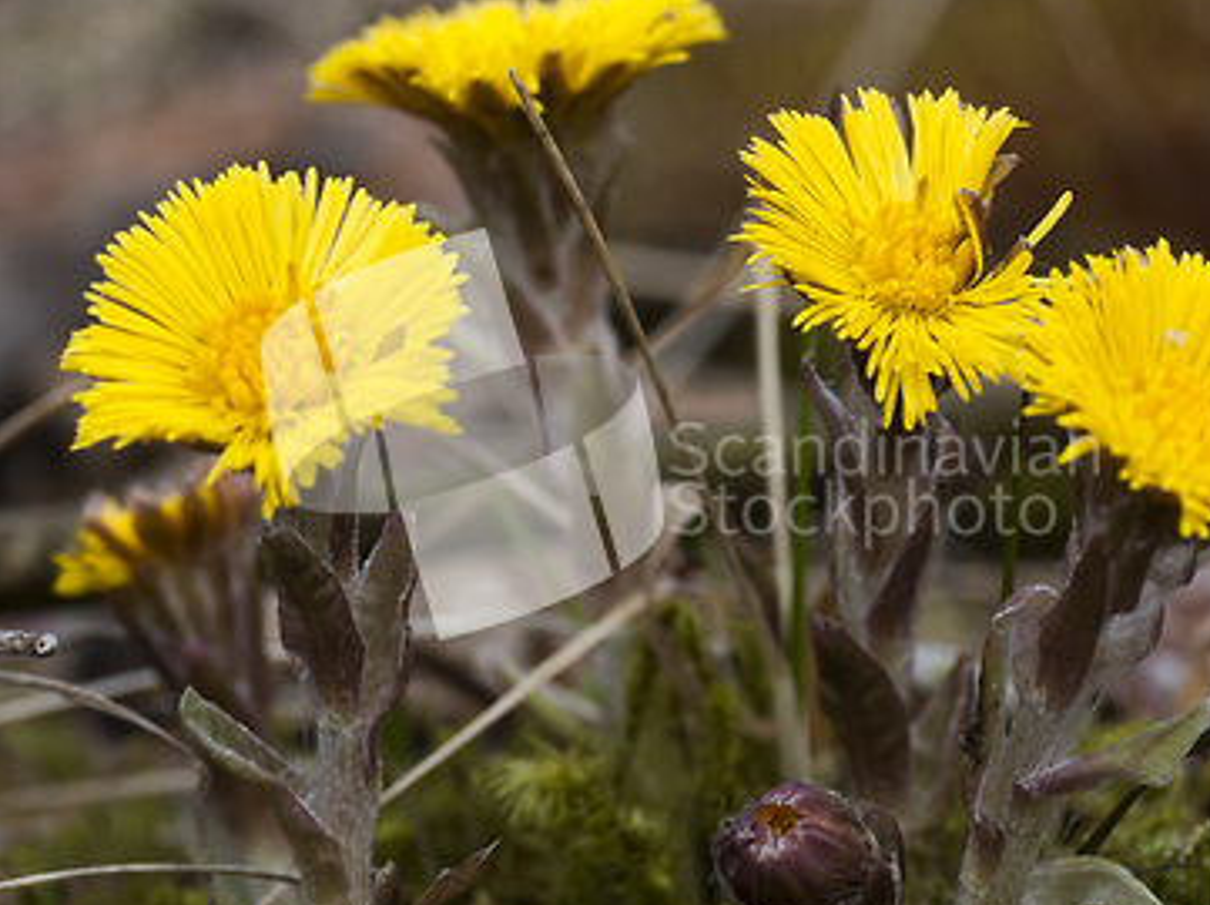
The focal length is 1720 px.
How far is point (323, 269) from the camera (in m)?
0.106
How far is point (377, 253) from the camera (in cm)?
10.5
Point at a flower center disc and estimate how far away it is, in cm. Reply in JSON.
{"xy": [913, 256], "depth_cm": 10.6}
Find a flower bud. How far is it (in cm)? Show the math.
Pixel: (816, 866)
Opposite edges: (722, 829), (899, 903)
Apparent span = √((899 - 722)² + (903 - 829)²) = 192 px
Physical span ≈ 1.2 cm
Depth = focal length × physical span / apparent span = 1720 × 1.2 / 192 = 10.8 cm
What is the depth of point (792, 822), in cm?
10.8
